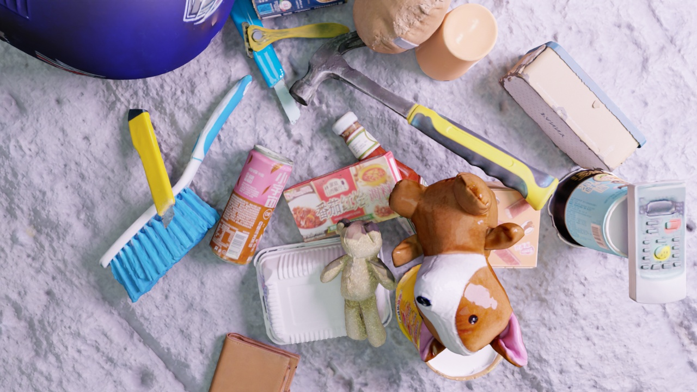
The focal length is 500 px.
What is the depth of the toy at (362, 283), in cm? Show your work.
Edges: (371, 221), (349, 337)
True size parallel to the image plane ~ 14.0 cm
Size in pixels = sqrt((371 - 349)**2 + (337 - 221)**2) = 118 px
Distance = focal length * true size / size in pixels = 500 * 14.0 / 118 = 59.3 cm
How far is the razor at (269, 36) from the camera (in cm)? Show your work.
Edges: (243, 31), (348, 31)
True size parallel to the image plane ~ 13.0 cm
Size in pixels = 348 - 243 = 105 px
Distance = focal length * true size / size in pixels = 500 * 13.0 / 105 = 61.9 cm
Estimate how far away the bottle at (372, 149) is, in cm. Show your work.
Edges: (334, 122), (413, 232)
True size parallel to the image plane ~ 17.2 cm
Size in pixels = sqrt((413 - 334)**2 + (232 - 122)**2) = 135 px
Distance = focal length * true size / size in pixels = 500 * 17.2 / 135 = 63.7 cm
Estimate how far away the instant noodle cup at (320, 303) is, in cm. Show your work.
Edges: (262, 313), (390, 291)
True size parallel to the image plane ~ 16.9 cm
Size in pixels = sqrt((390 - 262)**2 + (313 - 291)**2) = 130 px
Distance = focal length * true size / size in pixels = 500 * 16.9 / 130 = 65.0 cm
